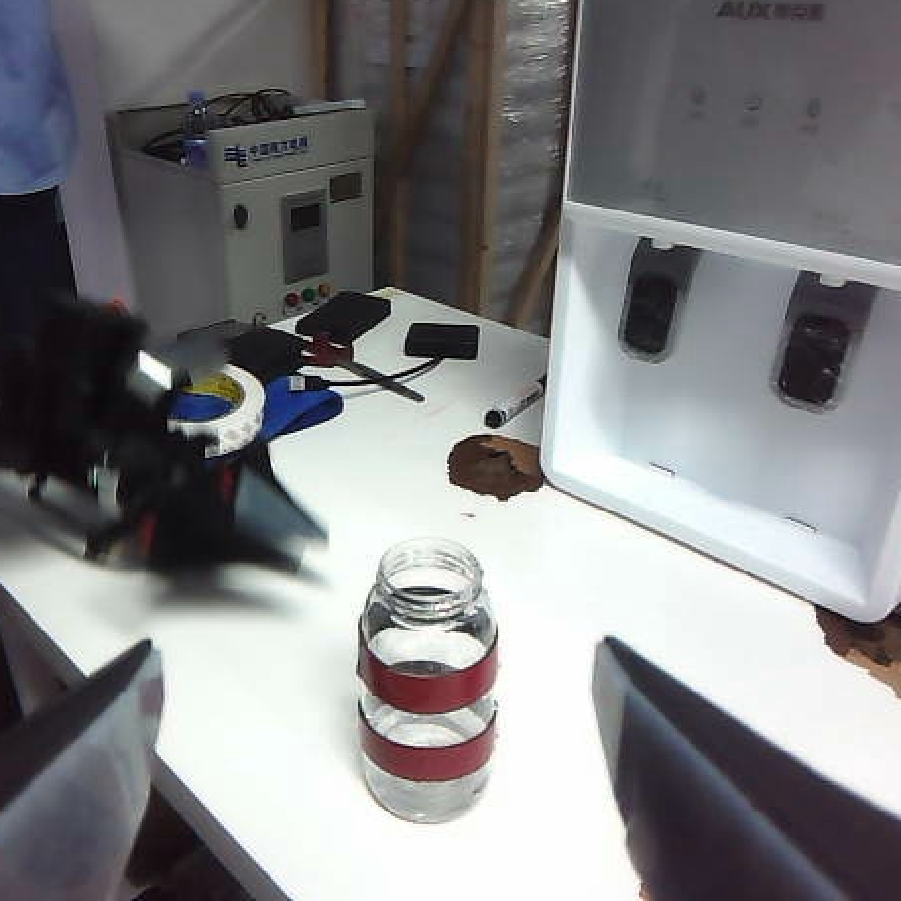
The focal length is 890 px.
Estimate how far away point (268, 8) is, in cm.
229.2
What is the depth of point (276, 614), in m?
0.564
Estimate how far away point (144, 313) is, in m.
2.350
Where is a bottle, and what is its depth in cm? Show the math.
Position in the image: (425, 624)
Endpoints: (427, 540), (427, 821)
Span in pixels = 821 - 540 = 281 px
Real span: about 13.4 cm
Distance from the camera = focal length * real span / span in pixels = 890 * 13.4 / 281 = 42.4 cm
